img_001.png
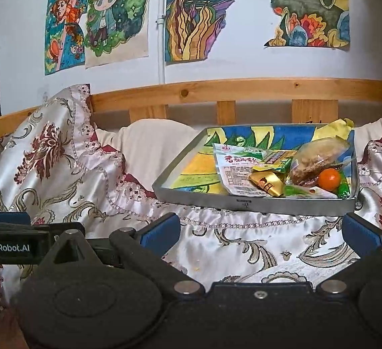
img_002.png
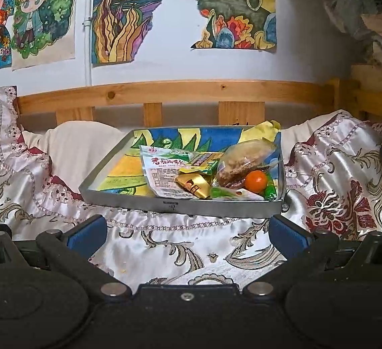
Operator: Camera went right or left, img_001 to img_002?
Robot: Right
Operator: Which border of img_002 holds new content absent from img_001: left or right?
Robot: Right
